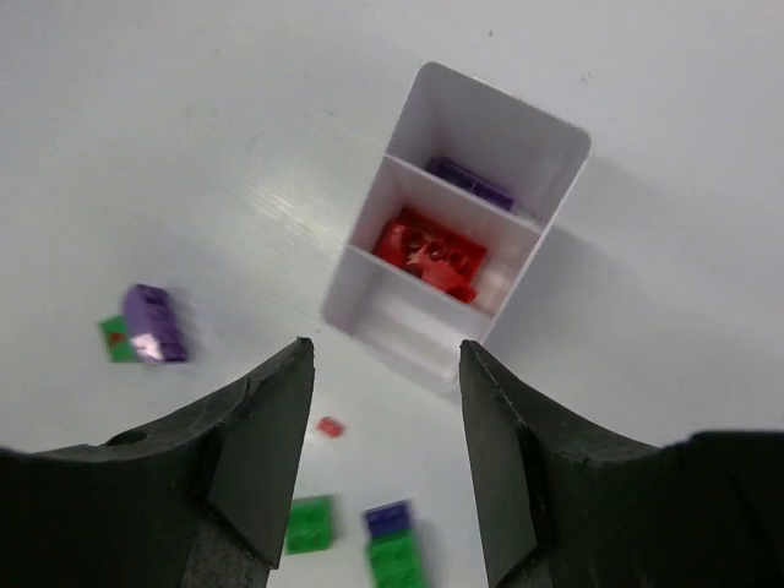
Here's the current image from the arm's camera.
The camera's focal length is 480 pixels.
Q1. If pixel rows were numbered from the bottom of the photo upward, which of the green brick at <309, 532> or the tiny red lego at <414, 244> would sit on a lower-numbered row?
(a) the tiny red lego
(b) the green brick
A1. b

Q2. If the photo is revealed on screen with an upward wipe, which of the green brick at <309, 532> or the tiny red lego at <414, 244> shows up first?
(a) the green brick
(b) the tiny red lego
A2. a

